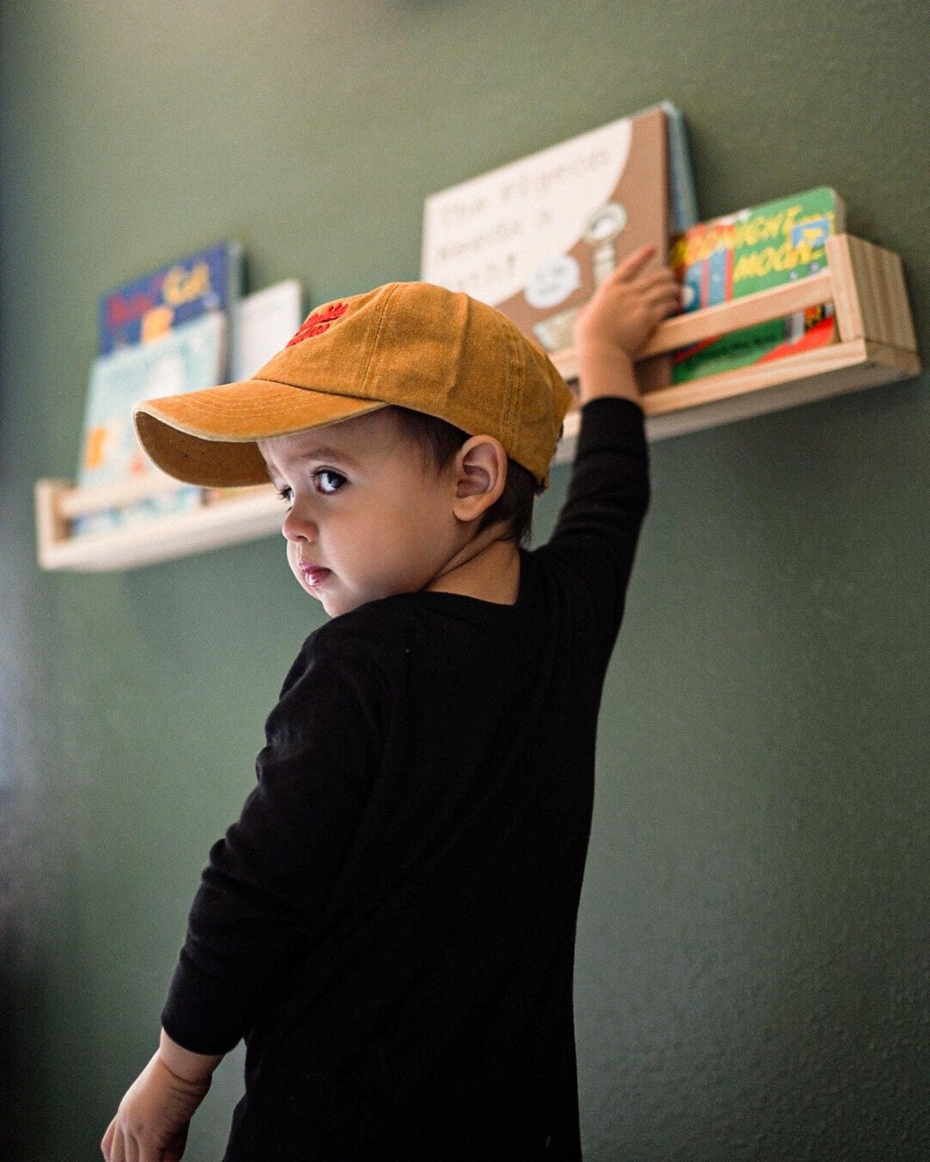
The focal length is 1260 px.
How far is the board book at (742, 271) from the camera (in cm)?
125.0
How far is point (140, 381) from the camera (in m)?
1.918
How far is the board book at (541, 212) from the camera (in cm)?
142.3
